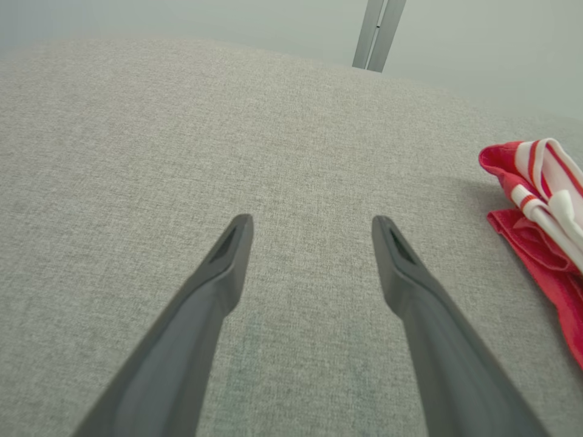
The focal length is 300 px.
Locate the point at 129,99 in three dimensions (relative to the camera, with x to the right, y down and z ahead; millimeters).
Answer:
(-136, -100, 247)

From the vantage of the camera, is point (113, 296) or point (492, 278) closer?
point (113, 296)

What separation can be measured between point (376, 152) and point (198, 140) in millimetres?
139

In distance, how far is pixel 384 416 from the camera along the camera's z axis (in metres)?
0.13

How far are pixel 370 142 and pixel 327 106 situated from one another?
0.207 ft

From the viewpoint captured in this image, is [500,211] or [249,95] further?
[249,95]

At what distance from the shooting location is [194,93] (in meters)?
0.26

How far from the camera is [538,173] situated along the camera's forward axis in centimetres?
16.5

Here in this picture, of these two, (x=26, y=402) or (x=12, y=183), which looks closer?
(x=26, y=402)

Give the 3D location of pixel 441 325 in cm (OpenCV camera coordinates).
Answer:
(3.4, 2.4, 6.5)

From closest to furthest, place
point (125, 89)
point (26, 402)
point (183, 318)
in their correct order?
point (183, 318), point (26, 402), point (125, 89)

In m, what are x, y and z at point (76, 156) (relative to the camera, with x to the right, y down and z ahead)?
(-0.142, -0.041, 0.197)

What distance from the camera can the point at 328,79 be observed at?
321 millimetres

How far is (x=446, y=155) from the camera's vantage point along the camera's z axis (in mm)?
242

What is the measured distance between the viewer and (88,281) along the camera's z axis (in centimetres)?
14.7

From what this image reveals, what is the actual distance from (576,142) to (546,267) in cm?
25.2

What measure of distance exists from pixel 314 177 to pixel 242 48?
0.26 m

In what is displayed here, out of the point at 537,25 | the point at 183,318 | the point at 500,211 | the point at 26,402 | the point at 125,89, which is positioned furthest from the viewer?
the point at 537,25

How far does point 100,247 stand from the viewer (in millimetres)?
158

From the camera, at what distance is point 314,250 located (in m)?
0.17

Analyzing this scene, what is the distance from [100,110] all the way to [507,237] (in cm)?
31.3

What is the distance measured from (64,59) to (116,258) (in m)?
0.27

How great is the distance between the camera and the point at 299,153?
0.22 meters
